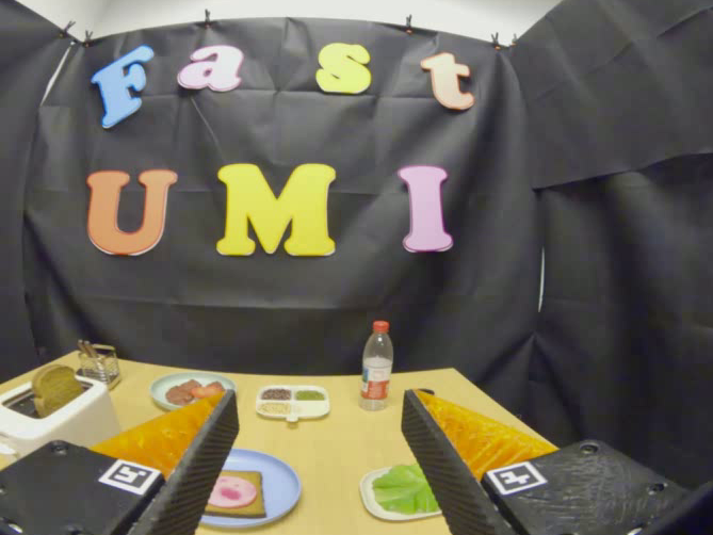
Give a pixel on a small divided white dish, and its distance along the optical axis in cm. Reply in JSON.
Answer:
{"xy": [294, 403], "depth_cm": 69.0}

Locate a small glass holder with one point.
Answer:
[99, 365]

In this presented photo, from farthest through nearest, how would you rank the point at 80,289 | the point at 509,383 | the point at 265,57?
the point at 509,383 > the point at 265,57 > the point at 80,289

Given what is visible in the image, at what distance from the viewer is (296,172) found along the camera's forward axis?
0.997 metres

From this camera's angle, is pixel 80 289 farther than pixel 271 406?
Yes

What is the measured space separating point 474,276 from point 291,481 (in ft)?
2.994

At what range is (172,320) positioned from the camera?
0.924m

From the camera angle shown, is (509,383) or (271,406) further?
(509,383)

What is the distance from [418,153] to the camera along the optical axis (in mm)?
1048

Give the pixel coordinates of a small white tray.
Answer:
(371, 500)

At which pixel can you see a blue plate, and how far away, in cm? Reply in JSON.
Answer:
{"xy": [282, 488], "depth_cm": 38.0}

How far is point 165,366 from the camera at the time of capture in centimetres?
91.7

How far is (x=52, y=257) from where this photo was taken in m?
0.778

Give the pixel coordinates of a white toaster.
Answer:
(49, 426)

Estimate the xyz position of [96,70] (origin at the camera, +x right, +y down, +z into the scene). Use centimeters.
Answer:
(-100.4, -85.9, 80.8)

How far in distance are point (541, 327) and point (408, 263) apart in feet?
1.836

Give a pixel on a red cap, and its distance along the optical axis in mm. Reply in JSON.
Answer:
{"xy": [382, 328], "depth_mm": 696}

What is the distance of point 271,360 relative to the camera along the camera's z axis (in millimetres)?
995

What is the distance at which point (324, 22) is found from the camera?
958 millimetres

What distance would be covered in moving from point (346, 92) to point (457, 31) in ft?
2.101

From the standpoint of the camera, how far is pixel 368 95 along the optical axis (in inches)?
40.05

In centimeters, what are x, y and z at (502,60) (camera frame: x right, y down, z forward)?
(61.4, -93.7, 104.2)

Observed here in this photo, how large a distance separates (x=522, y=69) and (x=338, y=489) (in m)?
1.551
